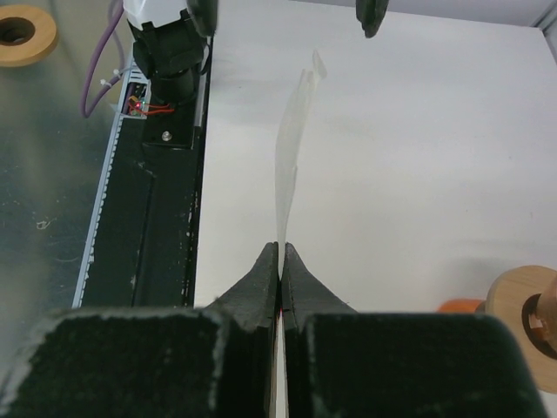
**Which is the more faraway one, point (242, 227) or point (170, 316)?**
point (242, 227)

**I want the one farther from the camera, point (511, 16) or point (374, 127).**
point (511, 16)

**How far from the camera would you say point (51, 107) is in millimeters? A rough figure will do. Digits only.**
502

**From the camera, how far is point (456, 209) in millimeters? A rough figure will do. Digits only.**
525

**How far from the camera would you say point (202, 205) is in millimeters? A rough figure will do. Digits only.**
476

**Give me the direct distance from point (374, 127) to point (511, 16). Report lengths in millimeters. A rough figure will do. Digits only.**
487

**Q: distance between point (170, 316) and point (242, 227) in millimeters? A rough figure will do. Digits only.**
440

